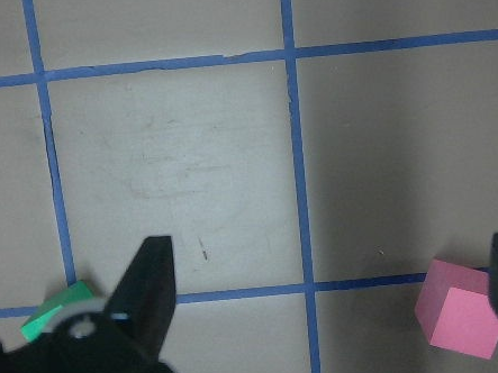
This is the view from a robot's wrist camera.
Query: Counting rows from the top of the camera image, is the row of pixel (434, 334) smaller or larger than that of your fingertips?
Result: The row number is larger for pixel (434, 334).
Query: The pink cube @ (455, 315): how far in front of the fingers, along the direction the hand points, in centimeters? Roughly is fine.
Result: The gripper's remaining advance to be level with the pink cube @ (455, 315) is 29cm.
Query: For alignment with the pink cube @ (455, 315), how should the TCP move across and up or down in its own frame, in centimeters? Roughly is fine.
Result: Aligning the claw with the pink cube @ (455, 315) in the end effector's frame takes 13cm right and 21cm down.
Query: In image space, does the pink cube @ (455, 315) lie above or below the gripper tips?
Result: The pink cube @ (455, 315) appears below the gripper tips in the image.
